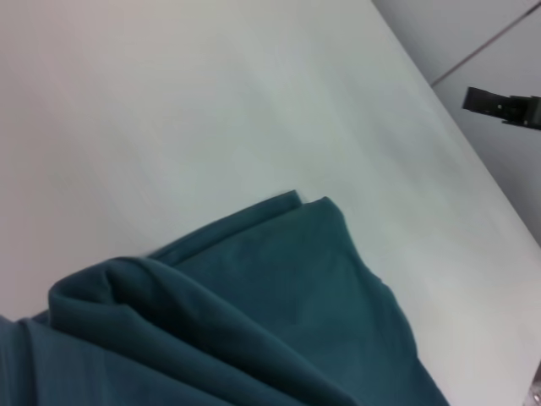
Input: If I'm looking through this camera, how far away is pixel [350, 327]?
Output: about 456 millimeters
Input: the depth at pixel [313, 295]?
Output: about 447 millimeters
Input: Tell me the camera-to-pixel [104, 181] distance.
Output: about 386 millimeters
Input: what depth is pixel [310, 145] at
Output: about 570 millimeters
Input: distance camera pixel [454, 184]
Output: about 741 millimeters
